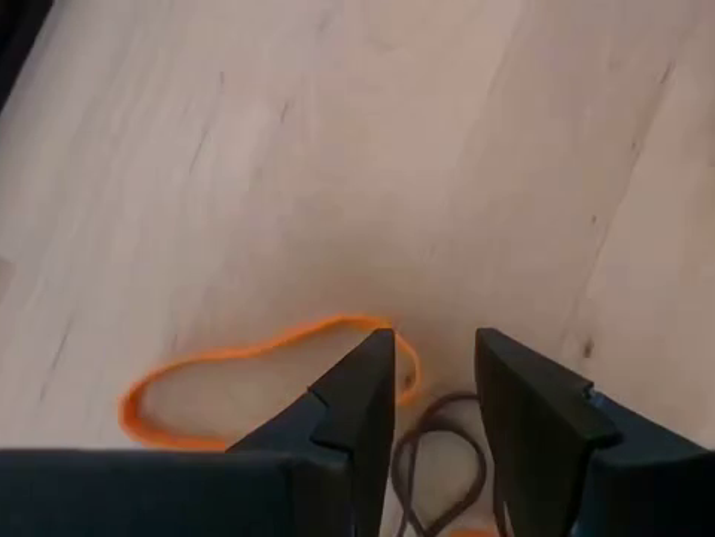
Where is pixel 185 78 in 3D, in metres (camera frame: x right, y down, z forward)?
(-0.044, -0.049, 0.129)

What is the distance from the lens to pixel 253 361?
12.8cm

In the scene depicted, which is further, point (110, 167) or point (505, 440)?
point (110, 167)

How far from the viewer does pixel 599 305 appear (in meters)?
0.13

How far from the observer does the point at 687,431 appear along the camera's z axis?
0.13 meters

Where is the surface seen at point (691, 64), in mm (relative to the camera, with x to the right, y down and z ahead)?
(95, -58, 129)

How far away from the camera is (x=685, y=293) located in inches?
5.08

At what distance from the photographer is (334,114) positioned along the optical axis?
5.07 inches

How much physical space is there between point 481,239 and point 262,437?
0.281ft

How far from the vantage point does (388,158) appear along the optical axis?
12.9cm

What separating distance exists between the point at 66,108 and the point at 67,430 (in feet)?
0.27

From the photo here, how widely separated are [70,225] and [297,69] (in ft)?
0.23

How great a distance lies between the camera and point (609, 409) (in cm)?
6.5

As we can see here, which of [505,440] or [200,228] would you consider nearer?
[505,440]

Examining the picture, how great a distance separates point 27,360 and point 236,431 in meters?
0.06

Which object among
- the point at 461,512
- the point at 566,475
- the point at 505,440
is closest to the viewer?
the point at 566,475

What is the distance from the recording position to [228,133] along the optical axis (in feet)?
0.42
